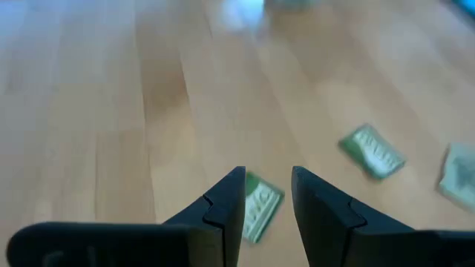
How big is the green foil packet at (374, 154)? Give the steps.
Physical span ≈ 5.0 cm
Endpoints: (352, 133), (392, 172)
Span in the image = √((392 - 352)² + (172 - 133)²) = 56 px
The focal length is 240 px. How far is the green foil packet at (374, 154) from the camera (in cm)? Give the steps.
Depth = focal length · physical span / span in the image = 240 · 5.0 / 56 = 21.4 cm
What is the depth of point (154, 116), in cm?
24.6
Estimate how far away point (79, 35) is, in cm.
30.6
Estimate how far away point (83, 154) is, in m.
0.22
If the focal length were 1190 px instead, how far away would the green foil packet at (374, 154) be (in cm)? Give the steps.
Depth = focal length · physical span / span in the image = 1190 · 5.0 / 56 = 106.2 cm
